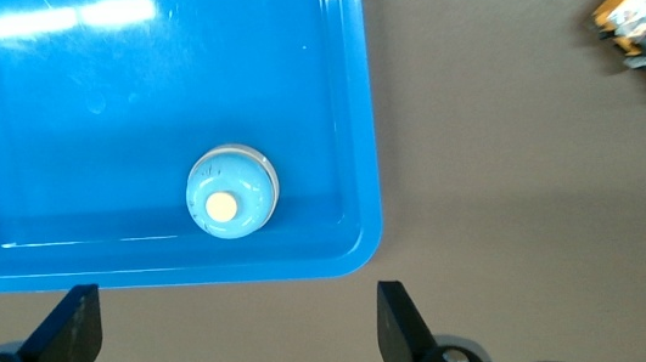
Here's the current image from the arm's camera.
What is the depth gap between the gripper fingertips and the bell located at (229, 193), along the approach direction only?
About 14 centimeters
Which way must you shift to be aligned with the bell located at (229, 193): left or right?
Left
